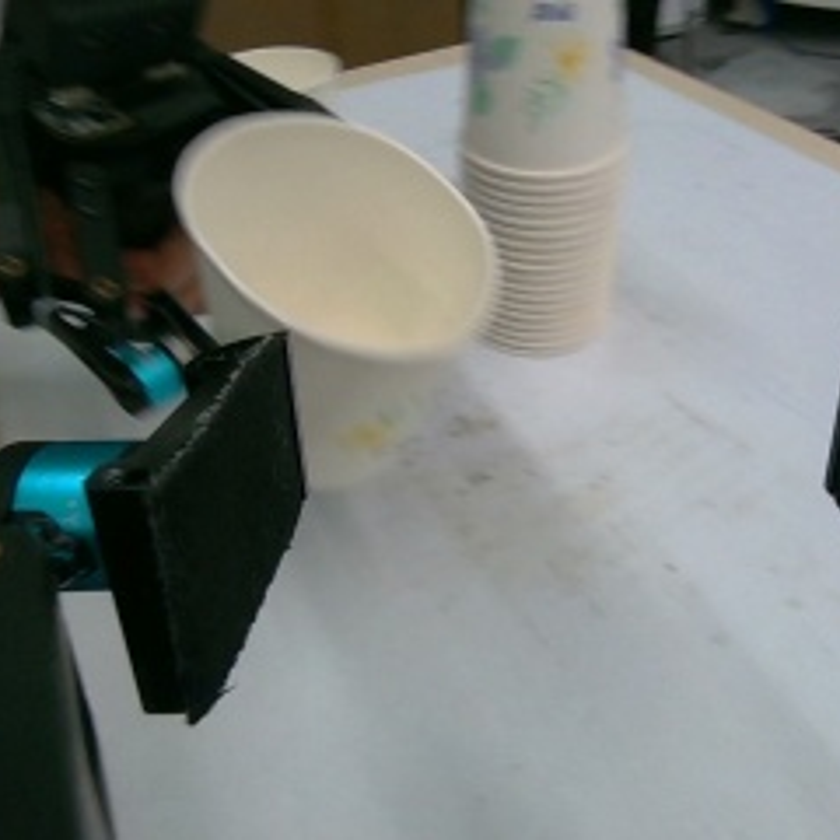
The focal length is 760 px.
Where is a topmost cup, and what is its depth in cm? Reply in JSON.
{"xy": [547, 96], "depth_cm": 28.7}
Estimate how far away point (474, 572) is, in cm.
27.8
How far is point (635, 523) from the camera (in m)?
0.293
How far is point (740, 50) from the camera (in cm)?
258.8
